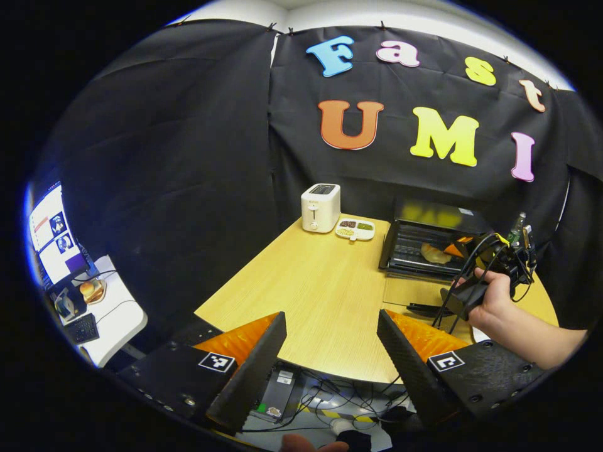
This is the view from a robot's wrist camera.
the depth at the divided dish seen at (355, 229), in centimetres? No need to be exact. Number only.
71
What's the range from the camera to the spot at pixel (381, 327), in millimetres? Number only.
122
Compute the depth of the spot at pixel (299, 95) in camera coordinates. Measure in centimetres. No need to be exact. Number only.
76
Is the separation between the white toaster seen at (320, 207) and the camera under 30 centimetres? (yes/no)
No
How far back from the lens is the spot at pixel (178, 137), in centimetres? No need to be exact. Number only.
52
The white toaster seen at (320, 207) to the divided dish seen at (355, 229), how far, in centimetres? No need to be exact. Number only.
17
